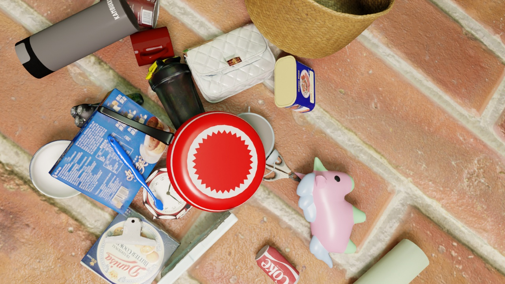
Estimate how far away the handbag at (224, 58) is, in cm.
84.1
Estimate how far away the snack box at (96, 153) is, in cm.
73.8
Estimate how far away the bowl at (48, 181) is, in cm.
74.5
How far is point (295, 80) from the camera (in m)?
0.815
